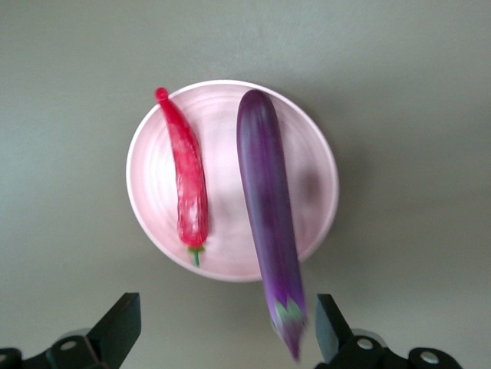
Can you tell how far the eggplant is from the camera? 9.4in
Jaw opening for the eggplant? 1.4in
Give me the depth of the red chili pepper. 11.1in
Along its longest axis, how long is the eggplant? 9.5in
